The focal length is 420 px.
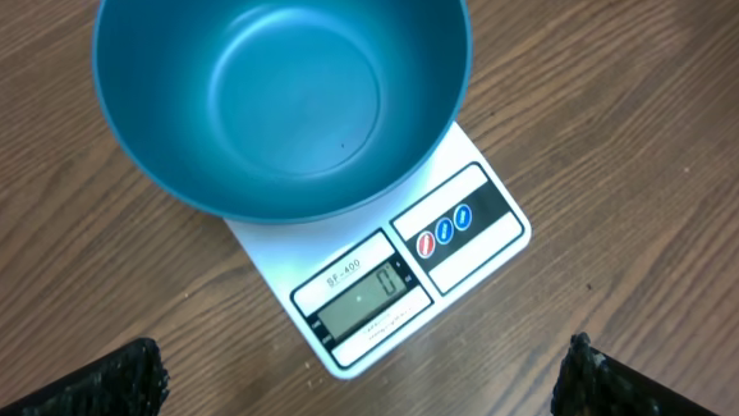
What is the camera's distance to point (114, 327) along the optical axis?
0.255 m

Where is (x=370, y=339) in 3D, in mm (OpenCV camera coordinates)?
(0, 78, 243)

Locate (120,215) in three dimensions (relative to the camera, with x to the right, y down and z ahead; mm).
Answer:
(-163, 5, 269)

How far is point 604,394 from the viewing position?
0.079 metres

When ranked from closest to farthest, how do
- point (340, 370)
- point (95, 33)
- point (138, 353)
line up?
point (138, 353)
point (95, 33)
point (340, 370)

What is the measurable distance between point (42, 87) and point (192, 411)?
0.795ft

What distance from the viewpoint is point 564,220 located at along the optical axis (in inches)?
10.92

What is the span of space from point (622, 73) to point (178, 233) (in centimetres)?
32.9

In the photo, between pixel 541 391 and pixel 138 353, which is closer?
pixel 138 353

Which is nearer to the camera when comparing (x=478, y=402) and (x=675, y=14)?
(x=478, y=402)

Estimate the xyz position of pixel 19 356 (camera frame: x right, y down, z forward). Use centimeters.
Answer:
(-21.5, 9.1, 25.0)

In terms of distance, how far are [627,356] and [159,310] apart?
0.298 meters

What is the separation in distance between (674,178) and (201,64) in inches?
12.49

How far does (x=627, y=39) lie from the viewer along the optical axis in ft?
1.005

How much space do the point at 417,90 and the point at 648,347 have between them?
21.9 cm

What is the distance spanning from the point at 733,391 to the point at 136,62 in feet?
1.297

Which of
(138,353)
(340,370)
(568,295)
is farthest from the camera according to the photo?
(568,295)

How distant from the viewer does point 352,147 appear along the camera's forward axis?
0.794 feet

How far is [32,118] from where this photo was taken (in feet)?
0.923

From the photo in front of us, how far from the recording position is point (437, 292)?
0.250 metres

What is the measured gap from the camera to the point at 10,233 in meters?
0.265

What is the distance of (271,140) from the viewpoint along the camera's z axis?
24.3 cm
